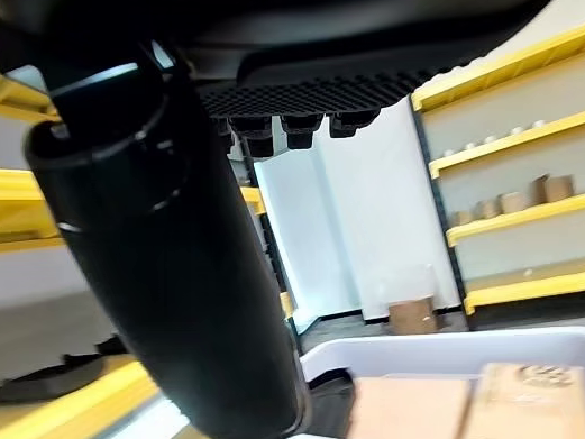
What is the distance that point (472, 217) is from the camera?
186.6 cm

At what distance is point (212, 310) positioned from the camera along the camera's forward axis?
75mm

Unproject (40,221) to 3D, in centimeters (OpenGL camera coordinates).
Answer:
(-56.3, -0.5, -72.7)

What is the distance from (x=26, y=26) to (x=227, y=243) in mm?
50

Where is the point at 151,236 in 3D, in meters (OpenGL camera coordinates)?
(-0.028, -0.003, -0.065)

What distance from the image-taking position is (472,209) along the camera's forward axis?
1.866 metres

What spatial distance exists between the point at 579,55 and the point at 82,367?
2.268m

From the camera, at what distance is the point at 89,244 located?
0.212ft

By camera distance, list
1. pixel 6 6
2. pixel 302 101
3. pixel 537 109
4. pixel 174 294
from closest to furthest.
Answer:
pixel 6 6 → pixel 174 294 → pixel 302 101 → pixel 537 109

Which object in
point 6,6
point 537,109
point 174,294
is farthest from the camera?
point 537,109

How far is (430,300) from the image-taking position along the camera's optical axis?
6.498 ft

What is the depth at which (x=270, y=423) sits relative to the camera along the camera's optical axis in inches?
3.64

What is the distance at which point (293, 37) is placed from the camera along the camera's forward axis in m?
0.063

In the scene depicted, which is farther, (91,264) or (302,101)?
(302,101)

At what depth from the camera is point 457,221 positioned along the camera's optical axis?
1898mm

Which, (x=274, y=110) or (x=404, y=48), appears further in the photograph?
(x=274, y=110)

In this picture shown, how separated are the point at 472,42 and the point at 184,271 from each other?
0.235ft

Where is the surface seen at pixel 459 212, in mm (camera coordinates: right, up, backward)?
(890, 32, -1883)

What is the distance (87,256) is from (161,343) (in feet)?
0.083

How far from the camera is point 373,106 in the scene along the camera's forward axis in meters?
0.094

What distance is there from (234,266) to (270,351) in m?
0.026

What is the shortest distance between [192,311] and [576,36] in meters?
2.047
